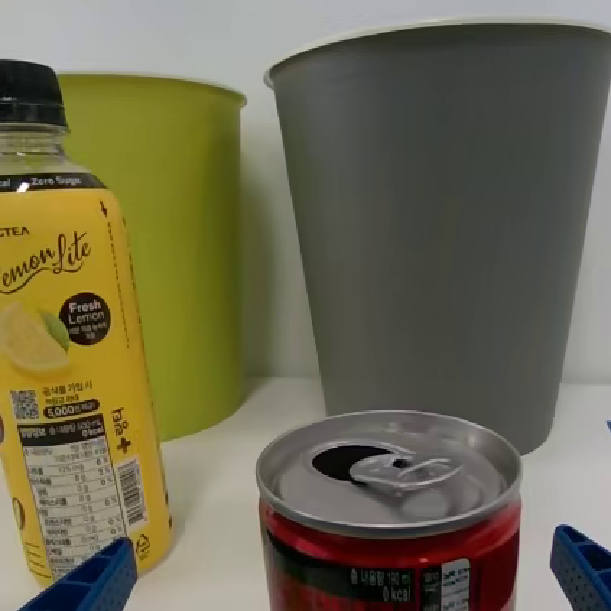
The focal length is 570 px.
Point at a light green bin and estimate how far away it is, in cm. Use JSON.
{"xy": [166, 239], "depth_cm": 35.2}
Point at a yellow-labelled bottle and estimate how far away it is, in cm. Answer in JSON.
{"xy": [72, 354], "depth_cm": 21.2}
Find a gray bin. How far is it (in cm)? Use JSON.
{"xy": [439, 224], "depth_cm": 28.6}
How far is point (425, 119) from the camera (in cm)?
26.5
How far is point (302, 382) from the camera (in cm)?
51.4
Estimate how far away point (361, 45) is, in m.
0.258
